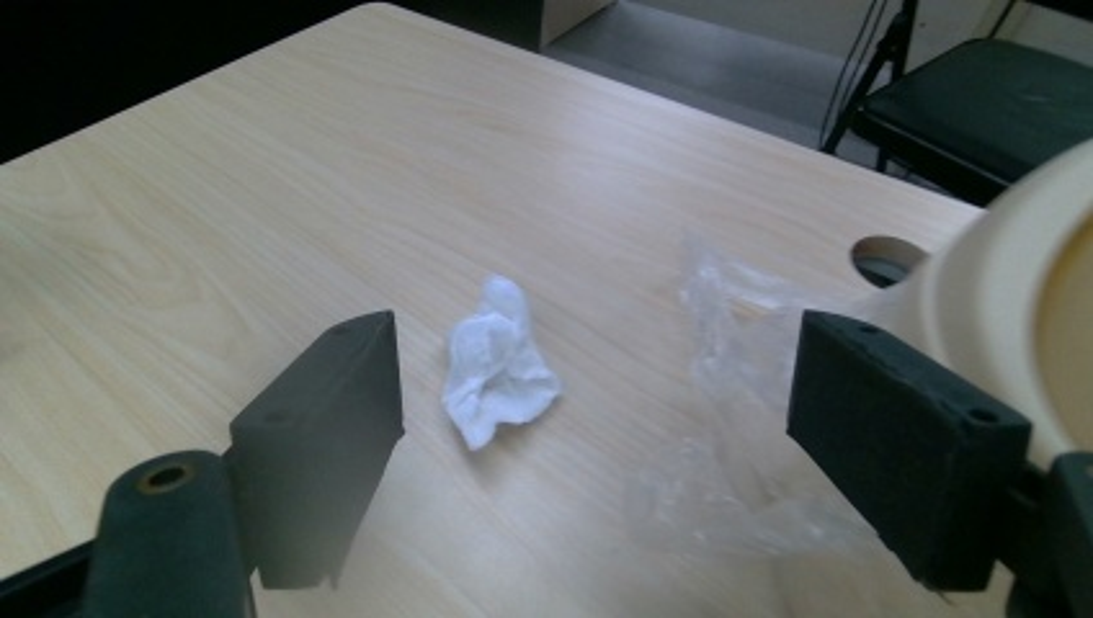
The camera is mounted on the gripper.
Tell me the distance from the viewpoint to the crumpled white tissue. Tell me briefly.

It's about 10.6 in away.

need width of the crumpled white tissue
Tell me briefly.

The crumpled white tissue: about 1.9 in.

